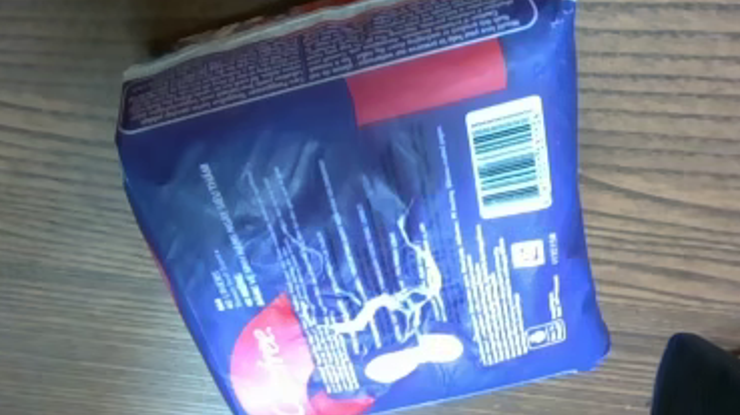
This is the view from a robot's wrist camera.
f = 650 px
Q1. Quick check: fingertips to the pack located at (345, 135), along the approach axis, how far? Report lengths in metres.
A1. 0.073 metres

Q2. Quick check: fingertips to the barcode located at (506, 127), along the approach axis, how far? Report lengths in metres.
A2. 0.074 metres

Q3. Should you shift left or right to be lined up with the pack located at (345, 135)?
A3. right

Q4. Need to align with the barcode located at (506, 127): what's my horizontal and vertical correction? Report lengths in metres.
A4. right: 0.051 metres, up: 0.005 metres

